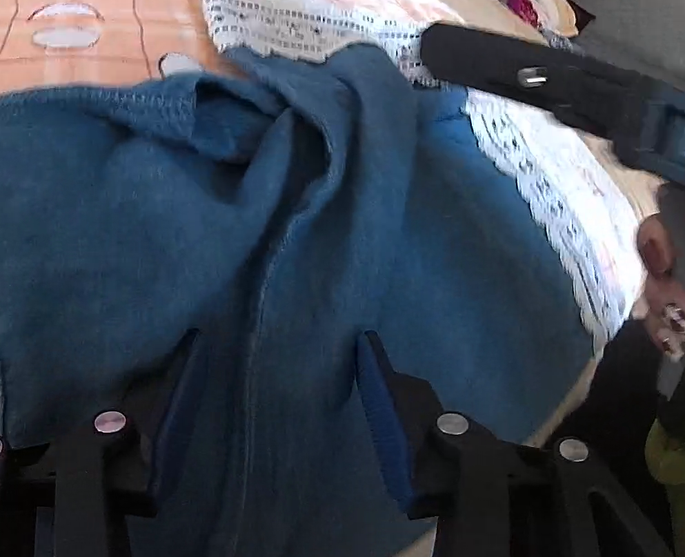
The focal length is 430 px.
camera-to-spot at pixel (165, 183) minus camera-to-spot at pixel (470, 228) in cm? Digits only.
-8.6
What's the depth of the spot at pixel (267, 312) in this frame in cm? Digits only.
12.8
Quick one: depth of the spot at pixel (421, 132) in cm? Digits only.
23.8
